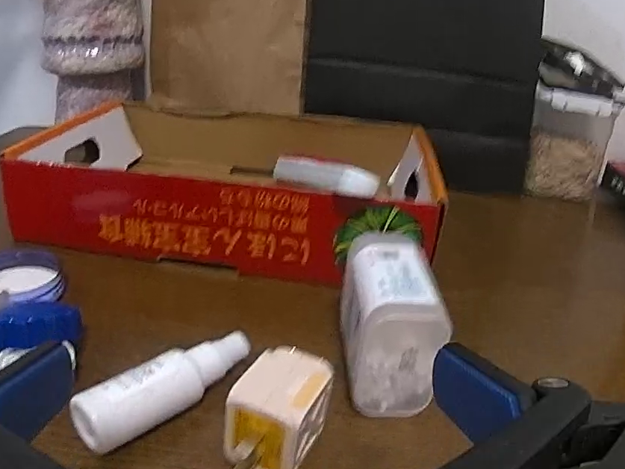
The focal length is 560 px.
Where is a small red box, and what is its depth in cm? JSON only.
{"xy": [126, 180], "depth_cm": 37.3}
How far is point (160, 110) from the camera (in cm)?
58.9
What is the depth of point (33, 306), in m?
0.28
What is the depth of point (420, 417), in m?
0.26
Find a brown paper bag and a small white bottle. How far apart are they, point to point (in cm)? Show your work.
Brown paper bag: pixel (230, 1), depth ~ 61.9 cm
Small white bottle: pixel (118, 409), depth ~ 22.2 cm
Offset across the image ~ 33.6 cm
Depth offset = 61.9 - 22.2 = 39.7 cm
Distance = sqrt(offset across the image**2 + depth offset**2) = sqrt(33.6**2 + 39.7**2) = 52.0 cm
